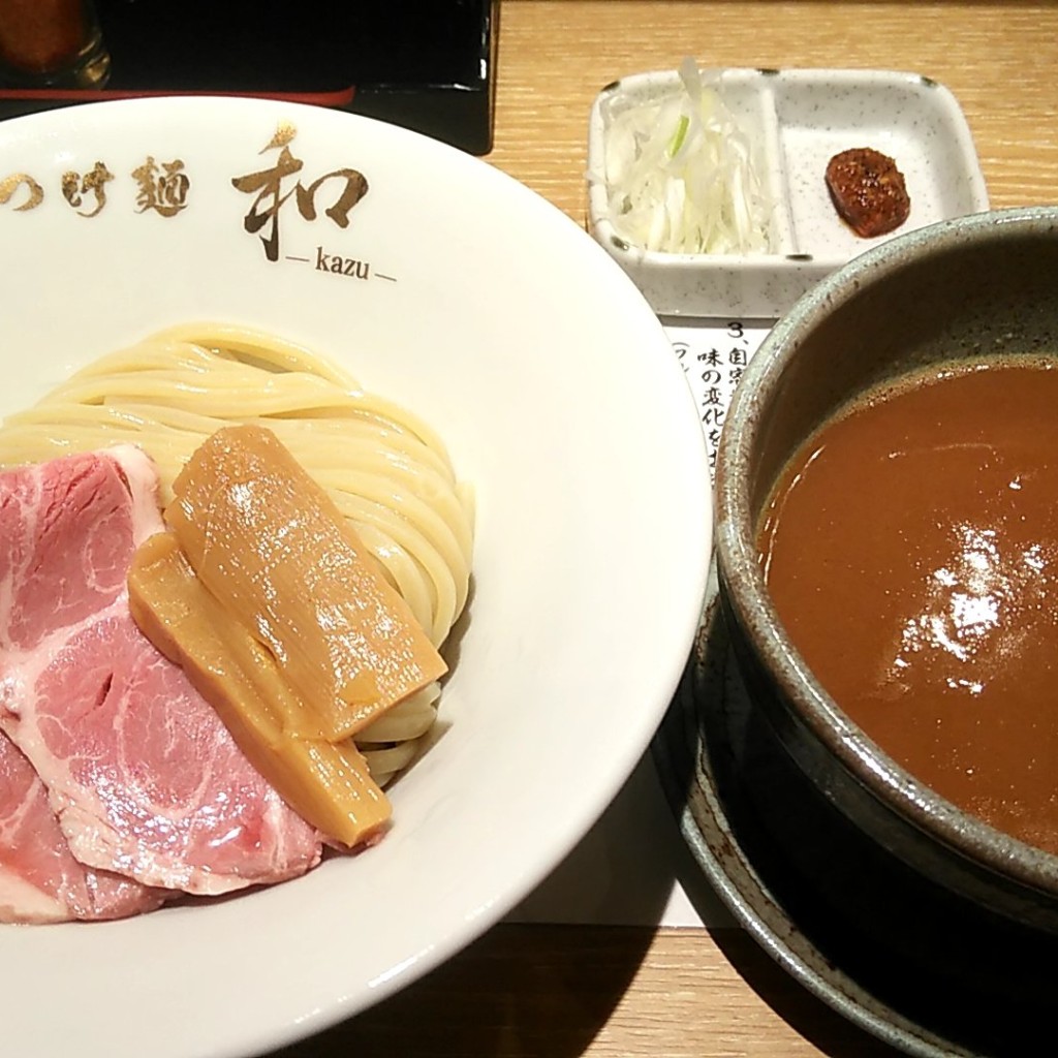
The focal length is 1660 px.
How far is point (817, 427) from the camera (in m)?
0.41
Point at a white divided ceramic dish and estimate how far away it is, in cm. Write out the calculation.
Position in the image: (798, 180)
Endpoints: (604, 244), (963, 123)
Apparent size = sqrt((963 - 604)^2 + (244 - 123)^2) = 379 px
Physical size ≈ 12.5 cm
Distance = focal length * physical size / apparent size = 1660 * 12.5 / 379 = 54.7 cm
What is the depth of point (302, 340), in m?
0.45
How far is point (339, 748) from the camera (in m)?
0.37
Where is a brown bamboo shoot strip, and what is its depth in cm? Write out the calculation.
Position in the image: (252, 696)
Endpoints: (135, 555), (370, 840)
Apparent size = sqrt((370 - 135)^2 + (840 - 555)^2) = 369 px
Physical size ≈ 8.4 cm
Distance = focal length * physical size / apparent size = 1660 * 8.4 / 369 = 37.8 cm
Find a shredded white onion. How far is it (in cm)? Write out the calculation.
Position in the image: (686, 174)
Endpoints: (650, 103), (725, 252)
Apparent size = sqrt((725 - 650)^2 + (252 - 103)^2) = 167 px
Physical size ≈ 5.4 cm
Distance = focal length * physical size / apparent size = 1660 * 5.4 / 167 = 53.7 cm
